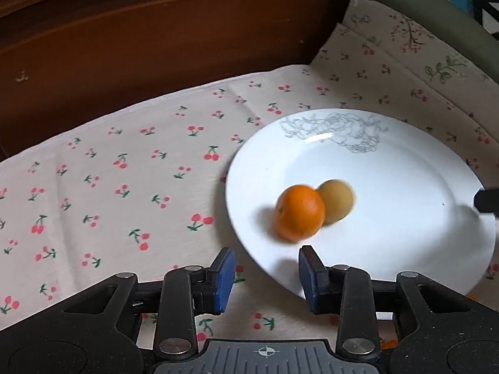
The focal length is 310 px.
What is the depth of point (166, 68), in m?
0.303
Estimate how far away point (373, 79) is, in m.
0.322
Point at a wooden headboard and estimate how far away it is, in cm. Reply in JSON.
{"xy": [77, 40], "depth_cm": 23.1}
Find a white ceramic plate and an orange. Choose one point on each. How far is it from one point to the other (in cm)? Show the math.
White ceramic plate: pixel (412, 218), depth ≈ 20.9 cm
Orange: pixel (298, 219), depth ≈ 17.7 cm
Offset in the image plane ≈ 8.8 cm
Depth offset = 20.9 - 17.7 = 3.2 cm
Total distance = √(offset in the image plane² + depth offset²) = √(8.8² + 3.2²) = 9.4 cm
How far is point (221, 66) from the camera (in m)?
0.332
